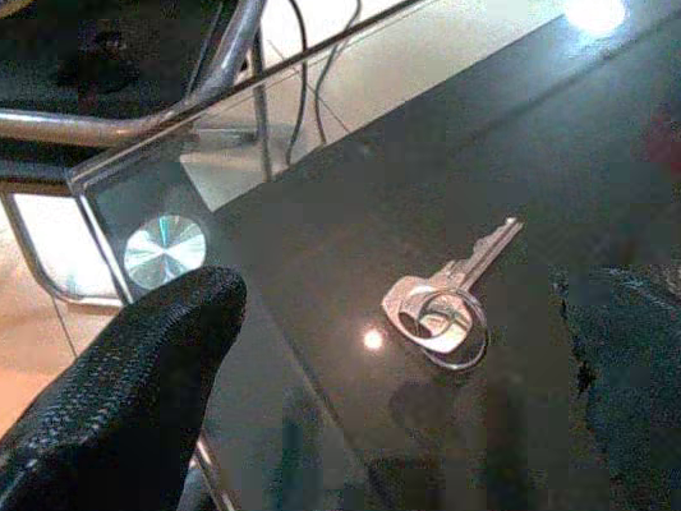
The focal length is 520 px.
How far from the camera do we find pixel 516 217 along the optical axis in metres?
0.202

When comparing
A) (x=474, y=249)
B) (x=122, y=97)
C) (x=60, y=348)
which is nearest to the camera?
(x=474, y=249)

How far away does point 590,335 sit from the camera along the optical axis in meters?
0.092

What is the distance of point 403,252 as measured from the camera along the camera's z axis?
0.200m

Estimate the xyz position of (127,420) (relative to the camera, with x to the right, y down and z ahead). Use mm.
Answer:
(-26, 20, 64)

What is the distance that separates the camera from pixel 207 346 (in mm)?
87

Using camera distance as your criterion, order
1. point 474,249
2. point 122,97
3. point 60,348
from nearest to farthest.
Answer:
point 474,249 → point 122,97 → point 60,348

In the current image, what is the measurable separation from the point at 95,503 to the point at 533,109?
23.1cm

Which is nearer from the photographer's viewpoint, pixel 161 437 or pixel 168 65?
pixel 161 437

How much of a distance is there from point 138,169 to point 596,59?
0.219 meters

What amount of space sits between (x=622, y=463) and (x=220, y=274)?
0.076 metres

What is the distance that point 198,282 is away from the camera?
9.2 centimetres

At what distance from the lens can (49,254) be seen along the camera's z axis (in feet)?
2.655

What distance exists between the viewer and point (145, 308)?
0.265 feet

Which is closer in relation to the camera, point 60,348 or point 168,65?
point 168,65

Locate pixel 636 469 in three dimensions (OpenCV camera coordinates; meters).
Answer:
(0.045, 0.033, 0.077)

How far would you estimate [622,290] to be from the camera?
8.5 cm

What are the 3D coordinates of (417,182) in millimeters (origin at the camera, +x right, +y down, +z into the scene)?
(33, -31, 218)

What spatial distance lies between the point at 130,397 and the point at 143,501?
0.58 inches

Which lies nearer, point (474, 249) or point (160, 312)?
point (160, 312)

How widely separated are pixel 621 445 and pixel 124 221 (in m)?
0.174

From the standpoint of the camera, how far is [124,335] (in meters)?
0.073

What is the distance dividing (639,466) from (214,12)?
517mm
